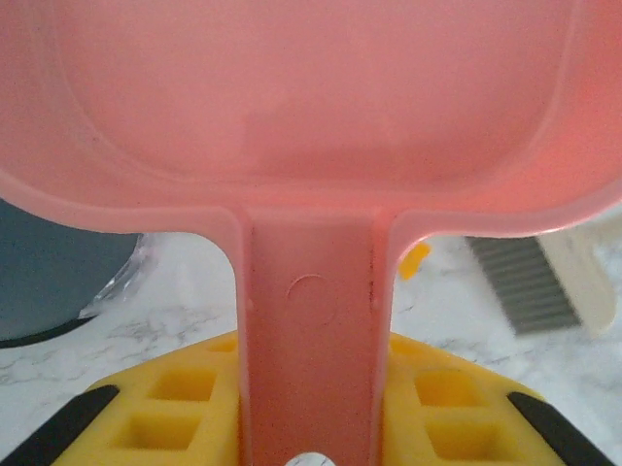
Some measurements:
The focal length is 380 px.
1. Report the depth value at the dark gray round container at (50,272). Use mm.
247 mm.
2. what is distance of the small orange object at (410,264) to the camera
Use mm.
424 mm.
